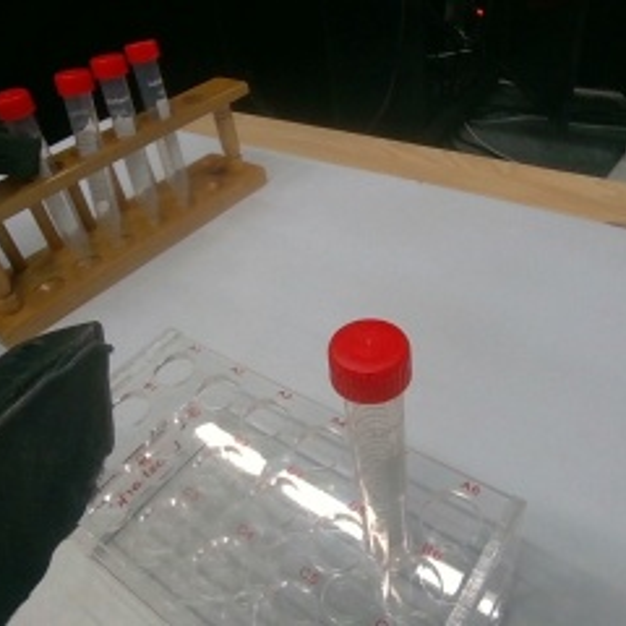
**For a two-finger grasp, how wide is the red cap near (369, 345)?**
2.0 centimetres.

